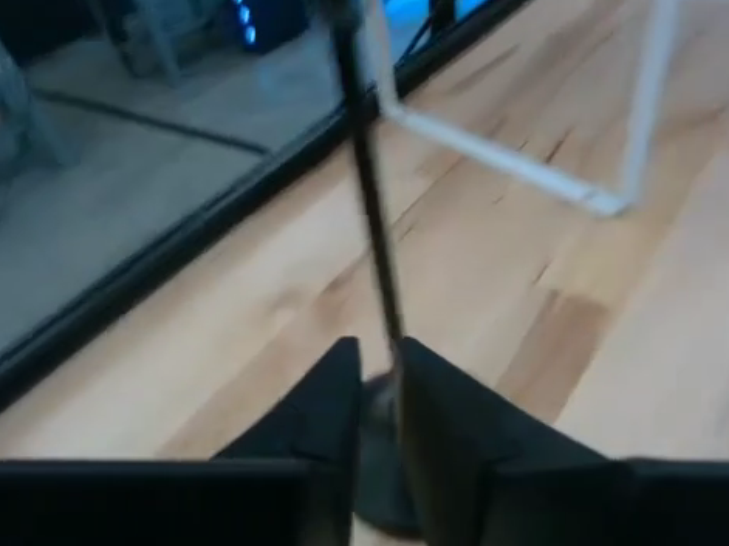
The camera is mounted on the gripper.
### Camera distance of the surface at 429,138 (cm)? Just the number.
37.3

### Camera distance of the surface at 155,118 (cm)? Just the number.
277.2

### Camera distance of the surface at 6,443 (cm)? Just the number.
23.6

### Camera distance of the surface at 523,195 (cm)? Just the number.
30.2

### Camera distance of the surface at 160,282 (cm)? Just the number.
30.9

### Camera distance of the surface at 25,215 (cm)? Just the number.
228.0

